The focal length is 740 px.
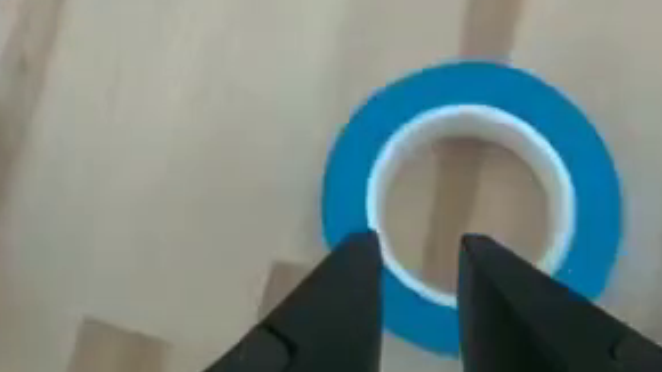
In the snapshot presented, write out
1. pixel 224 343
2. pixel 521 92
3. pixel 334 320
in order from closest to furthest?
pixel 334 320 < pixel 521 92 < pixel 224 343

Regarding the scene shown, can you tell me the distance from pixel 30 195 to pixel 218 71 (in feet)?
0.194

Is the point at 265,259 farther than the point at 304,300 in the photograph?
Yes

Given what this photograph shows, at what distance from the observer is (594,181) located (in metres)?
0.150

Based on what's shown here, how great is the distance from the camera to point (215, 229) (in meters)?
0.188

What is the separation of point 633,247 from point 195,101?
113mm

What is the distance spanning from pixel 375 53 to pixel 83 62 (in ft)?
0.259

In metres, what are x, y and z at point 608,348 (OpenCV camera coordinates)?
(0.026, 0.015, 0.070)

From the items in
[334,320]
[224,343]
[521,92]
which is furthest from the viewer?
[224,343]

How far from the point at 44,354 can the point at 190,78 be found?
0.079 meters

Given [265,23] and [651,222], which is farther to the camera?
[265,23]

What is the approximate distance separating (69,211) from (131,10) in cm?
5.6

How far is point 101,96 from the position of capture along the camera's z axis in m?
0.198

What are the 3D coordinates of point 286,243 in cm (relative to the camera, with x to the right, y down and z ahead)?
(-1.1, 1.4, 18.5)

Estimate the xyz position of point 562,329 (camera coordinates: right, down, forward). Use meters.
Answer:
(0.023, 0.014, 0.074)

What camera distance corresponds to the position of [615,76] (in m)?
0.175

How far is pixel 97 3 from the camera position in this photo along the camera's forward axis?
20.2 centimetres

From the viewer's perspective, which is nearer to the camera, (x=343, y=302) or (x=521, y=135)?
(x=343, y=302)

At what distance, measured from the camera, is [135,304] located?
0.190 metres

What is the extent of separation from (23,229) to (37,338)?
0.028 metres

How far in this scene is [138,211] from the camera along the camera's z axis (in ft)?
0.632

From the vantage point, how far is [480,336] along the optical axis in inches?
3.52

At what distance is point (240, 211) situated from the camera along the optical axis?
0.188 metres
